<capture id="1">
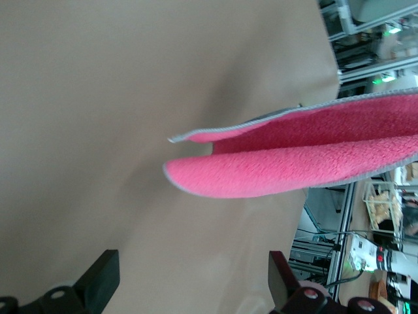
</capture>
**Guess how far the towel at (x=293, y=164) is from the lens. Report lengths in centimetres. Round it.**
23 centimeters, roughly.

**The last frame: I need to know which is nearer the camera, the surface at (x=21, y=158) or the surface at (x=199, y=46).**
The surface at (x=21, y=158) is in front.

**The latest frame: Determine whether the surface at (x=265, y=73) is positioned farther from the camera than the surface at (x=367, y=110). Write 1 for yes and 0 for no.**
1

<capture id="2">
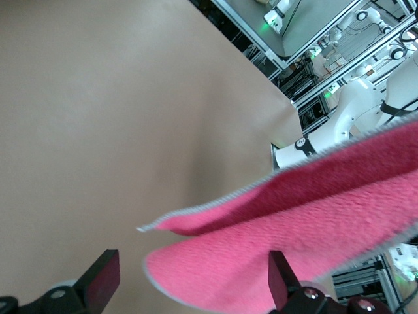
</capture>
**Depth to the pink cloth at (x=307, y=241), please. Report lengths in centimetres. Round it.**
The depth is 15 centimeters.

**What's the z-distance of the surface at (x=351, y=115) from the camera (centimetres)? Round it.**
Around 82 centimeters.

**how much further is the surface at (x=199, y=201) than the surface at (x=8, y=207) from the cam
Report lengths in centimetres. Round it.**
I'd say 26 centimeters.

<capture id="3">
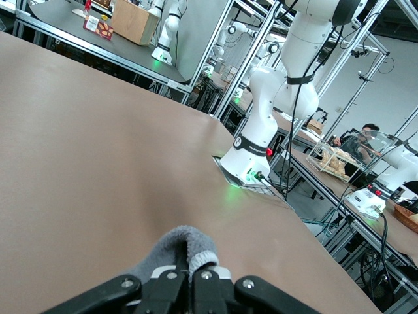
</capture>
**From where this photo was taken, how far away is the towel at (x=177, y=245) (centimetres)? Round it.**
Approximately 15 centimeters.

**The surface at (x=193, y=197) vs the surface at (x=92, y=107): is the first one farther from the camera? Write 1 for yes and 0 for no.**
0

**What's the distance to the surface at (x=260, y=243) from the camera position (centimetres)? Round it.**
Roughly 68 centimeters from the viewpoint.

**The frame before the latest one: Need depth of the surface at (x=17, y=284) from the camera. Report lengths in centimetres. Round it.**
Maybe 31 centimeters.

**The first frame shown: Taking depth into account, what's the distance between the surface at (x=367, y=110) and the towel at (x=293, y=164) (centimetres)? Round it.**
About 10 centimeters apart.

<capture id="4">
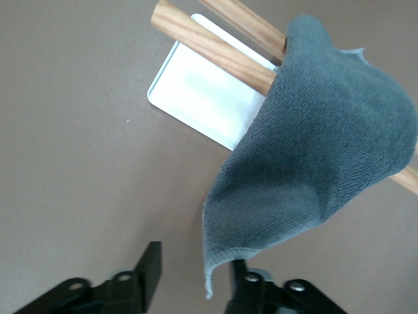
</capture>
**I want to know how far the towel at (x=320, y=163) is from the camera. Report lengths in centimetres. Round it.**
Looks like 15 centimeters.

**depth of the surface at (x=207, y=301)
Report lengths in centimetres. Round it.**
Estimated at 29 centimeters.

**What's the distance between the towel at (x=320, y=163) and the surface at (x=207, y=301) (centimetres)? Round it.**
I get 23 centimeters.

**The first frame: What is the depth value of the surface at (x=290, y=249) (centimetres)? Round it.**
It's 91 centimeters away.

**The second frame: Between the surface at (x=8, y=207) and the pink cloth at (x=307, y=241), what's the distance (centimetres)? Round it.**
Around 39 centimeters.

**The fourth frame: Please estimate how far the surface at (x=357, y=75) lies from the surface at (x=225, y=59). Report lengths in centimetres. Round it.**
The distance is about 8 centimeters.

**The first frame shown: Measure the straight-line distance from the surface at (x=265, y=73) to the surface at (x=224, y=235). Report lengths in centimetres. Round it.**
54 centimeters or so.

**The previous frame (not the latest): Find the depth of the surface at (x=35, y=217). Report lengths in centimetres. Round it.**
Somewhere near 42 centimeters.

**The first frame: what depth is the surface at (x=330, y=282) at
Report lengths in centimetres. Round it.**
I'd estimate 133 centimeters.

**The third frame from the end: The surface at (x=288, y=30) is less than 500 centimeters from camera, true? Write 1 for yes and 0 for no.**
1

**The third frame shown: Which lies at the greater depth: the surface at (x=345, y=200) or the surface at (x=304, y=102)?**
The farther one is the surface at (x=345, y=200).

